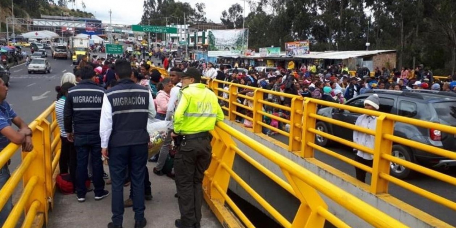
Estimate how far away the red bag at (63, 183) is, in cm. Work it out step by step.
Endpoints: (65, 173), (65, 194)
Actual size ≈ 27.2 cm
Size in pixels = 194 - 173 = 21 px
Focal length ≈ 390 px
Depth = focal length × actual size / size in pixels = 390 × 27.2 / 21 = 505.1 cm
